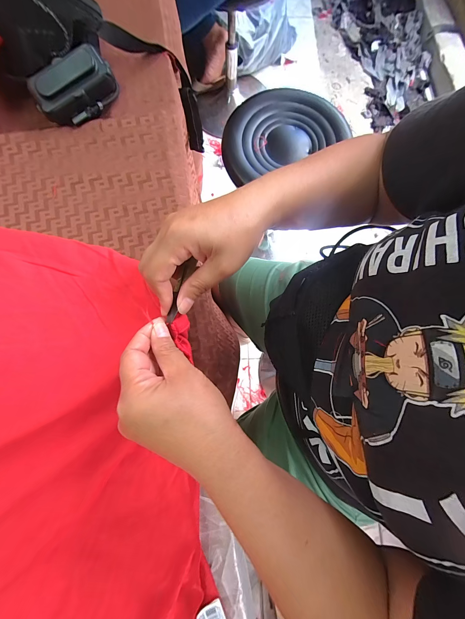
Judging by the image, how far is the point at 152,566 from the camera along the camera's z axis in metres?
0.263

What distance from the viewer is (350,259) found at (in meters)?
0.292

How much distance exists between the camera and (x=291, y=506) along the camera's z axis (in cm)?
16.9

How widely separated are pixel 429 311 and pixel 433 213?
10.3 cm

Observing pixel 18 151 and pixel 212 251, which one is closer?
pixel 212 251

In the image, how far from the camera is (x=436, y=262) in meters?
0.161

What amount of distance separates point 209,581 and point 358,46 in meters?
2.021

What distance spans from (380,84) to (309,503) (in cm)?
177.0

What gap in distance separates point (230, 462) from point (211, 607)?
234mm

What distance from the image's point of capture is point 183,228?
18.4 centimetres

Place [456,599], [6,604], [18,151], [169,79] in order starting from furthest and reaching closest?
[169,79] → [18,151] → [6,604] → [456,599]

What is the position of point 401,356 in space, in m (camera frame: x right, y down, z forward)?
(0.116, 0.033, 0.170)

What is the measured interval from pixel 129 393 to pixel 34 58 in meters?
0.489

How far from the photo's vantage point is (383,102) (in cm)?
119.0

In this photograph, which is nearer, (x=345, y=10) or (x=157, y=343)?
(x=157, y=343)

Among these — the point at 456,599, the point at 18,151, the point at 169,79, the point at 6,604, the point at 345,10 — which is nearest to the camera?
the point at 456,599

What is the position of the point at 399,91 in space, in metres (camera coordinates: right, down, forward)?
(0.822, -1.075, 1.215)

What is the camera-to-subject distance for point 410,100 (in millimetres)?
1194

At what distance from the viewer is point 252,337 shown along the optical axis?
534 mm

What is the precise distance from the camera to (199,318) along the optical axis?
1.029ft

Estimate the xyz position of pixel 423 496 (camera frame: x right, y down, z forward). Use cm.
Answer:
(11.1, 10.9, 14.3)

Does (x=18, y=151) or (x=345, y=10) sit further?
(x=345, y=10)

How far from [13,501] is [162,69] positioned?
0.584m
